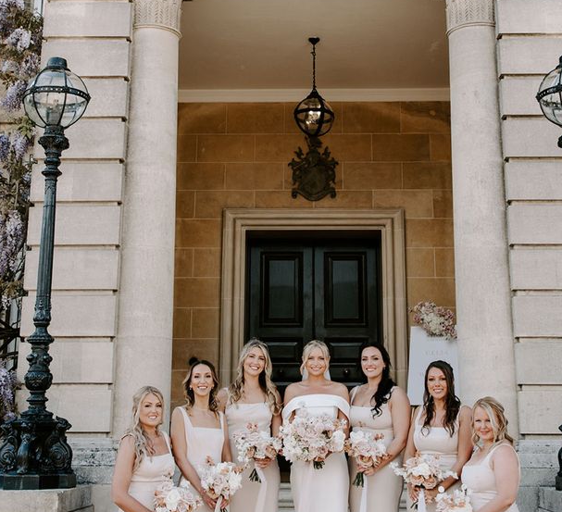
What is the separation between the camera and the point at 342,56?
10869 millimetres

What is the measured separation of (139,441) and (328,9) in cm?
630

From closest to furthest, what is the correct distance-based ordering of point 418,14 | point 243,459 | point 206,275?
point 243,459
point 418,14
point 206,275

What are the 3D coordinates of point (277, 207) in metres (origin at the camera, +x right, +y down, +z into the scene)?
(-0.06, -0.74, 11.64)

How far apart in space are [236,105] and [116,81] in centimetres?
397

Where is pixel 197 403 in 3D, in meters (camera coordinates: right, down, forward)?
(-0.68, 1.20, 6.14)

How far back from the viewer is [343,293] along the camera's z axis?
11.6 m

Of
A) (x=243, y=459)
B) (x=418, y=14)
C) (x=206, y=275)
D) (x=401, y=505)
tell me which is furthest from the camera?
(x=206, y=275)

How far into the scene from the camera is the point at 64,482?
6.54 m

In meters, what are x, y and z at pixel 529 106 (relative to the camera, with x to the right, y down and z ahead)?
(2.63, -1.59, 7.90)

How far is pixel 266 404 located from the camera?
6251mm

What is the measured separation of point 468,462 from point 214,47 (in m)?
7.24

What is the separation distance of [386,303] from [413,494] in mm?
5668

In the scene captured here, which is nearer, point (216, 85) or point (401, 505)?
point (401, 505)

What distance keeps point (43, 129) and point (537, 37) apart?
5227 mm

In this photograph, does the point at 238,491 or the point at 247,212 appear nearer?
the point at 238,491

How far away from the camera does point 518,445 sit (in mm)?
7282

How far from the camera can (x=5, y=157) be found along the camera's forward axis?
410 inches

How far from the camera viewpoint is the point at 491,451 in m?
5.40

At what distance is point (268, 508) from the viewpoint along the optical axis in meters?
6.13

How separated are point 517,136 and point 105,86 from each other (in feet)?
14.6

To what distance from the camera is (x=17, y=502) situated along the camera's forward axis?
6173mm

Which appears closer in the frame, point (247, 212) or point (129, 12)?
point (129, 12)
